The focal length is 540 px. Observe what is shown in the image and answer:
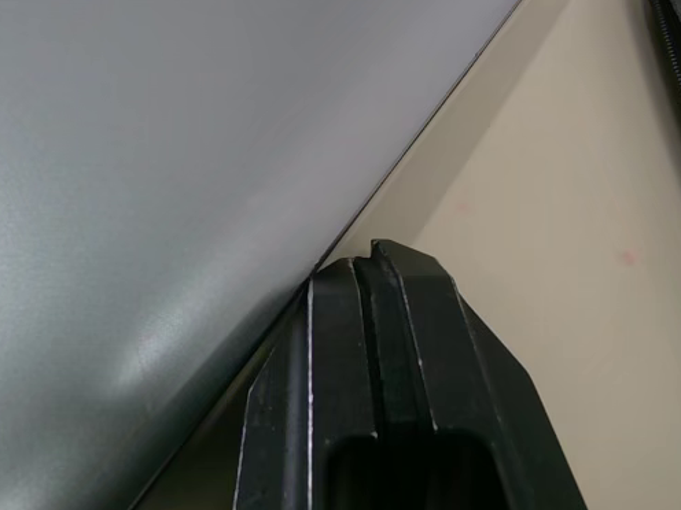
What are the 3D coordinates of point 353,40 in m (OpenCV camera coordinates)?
(0.002, -0.042, 0.104)

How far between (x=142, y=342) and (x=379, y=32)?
7.4cm

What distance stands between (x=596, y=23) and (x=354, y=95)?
113 mm

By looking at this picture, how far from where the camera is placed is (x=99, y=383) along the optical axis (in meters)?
0.069

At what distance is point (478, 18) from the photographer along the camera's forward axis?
4.63 inches

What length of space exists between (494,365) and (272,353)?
27 mm

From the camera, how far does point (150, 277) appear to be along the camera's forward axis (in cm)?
7.6

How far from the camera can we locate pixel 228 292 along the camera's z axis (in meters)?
0.078

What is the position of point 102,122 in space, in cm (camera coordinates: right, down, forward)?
(-4.0, -2.2, 8.7)

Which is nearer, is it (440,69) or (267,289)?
(267,289)

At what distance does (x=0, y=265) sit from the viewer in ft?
0.243

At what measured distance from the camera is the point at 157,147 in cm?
8.6

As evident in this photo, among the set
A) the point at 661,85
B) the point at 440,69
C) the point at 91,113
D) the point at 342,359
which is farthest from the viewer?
the point at 661,85

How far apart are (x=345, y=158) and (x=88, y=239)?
43mm

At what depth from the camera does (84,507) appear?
0.215 feet

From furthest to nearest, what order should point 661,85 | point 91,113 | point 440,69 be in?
point 661,85, point 440,69, point 91,113

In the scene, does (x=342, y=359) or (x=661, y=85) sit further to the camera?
(x=661, y=85)

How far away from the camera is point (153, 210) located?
0.266ft

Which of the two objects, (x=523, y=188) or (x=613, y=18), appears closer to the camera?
(x=523, y=188)

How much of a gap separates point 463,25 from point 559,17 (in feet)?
0.230

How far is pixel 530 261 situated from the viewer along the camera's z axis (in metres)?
0.116

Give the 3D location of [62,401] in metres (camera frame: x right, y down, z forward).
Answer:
(-0.035, 0.019, 0.068)
